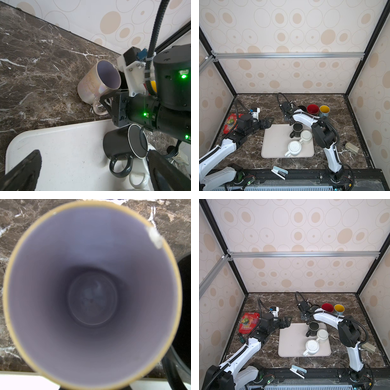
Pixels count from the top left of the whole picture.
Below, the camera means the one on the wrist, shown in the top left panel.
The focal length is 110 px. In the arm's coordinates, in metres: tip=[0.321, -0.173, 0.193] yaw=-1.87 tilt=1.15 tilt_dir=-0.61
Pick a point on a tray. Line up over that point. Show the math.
Tray: pixel (59, 148)
Going straight down, the gripper lands at: (43, 166)
Offset right in the picture ≈ 0.025 m
Offset up in the picture ≈ 0.033 m
Picture right, in the arm's axes = (cos(yaw), sin(yaw)) = (cos(-1.87), sin(-1.87)) = (-0.295, -0.956)
Picture up, in the arm's axes = (-sin(yaw), cos(yaw)) = (0.956, -0.295)
Move = offset right × picture right + offset up × picture up = 0.025 × (-0.295, -0.956) + 0.033 × (0.956, -0.295) = (0.024, -0.034) m
Target = tip + move = (0.321, -0.173) + (0.024, -0.034) = (0.345, -0.207) m
Length of the move = √(0.024² + (-0.034)²) = 0.042 m
Lined up already (within 0.02 m)? 0.042 ≥ 0.02, so no
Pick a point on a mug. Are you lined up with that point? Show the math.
Mug: pixel (92, 87)
Going straight down, the gripper lands at: (43, 166)
Offset right in the picture ≈ 0.063 m
Offset up in the picture ≈ 0.165 m
Picture right, in the arm's axes = (cos(yaw), sin(yaw)) = (cos(-1.87), sin(-1.87)) = (-0.295, -0.956)
Picture up, in the arm's axes = (-sin(yaw), cos(yaw)) = (0.956, -0.295)
Move = offset right × picture right + offset up × picture up = 0.063 × (-0.295, -0.956) + 0.165 × (0.956, -0.295) = (0.139, -0.109) m
Target = tip + move = (0.321, -0.173) + (0.139, -0.109) = (0.460, -0.282) m
Length of the move = √(0.139² + (-0.109)²) = 0.177 m
Lined up (within 0.02 m)? 0.177 ≥ 0.02, so no
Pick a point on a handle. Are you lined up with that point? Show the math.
Handle: pixel (99, 109)
Going straight down, the gripper lands at: (43, 166)
Offset right in the picture ≈ 0.125 m
Offset up in the picture ≈ 0.143 m
Picture right, in the arm's axes = (cos(yaw), sin(yaw)) = (cos(-1.87), sin(-1.87)) = (-0.295, -0.956)
Picture up, in the arm's axes = (-sin(yaw), cos(yaw)) = (0.956, -0.295)
Move = offset right × picture right + offset up × picture up = 0.125 × (-0.295, -0.956) + 0.143 × (0.956, -0.295) = (0.100, -0.162) m
Target = tip + move = (0.321, -0.173) + (0.100, -0.162) = (0.421, -0.335) m
Length of the move = √(0.100² + (-0.162)²) = 0.190 m
Lined up (within 0.02 m)? 0.190 ≥ 0.02, so no
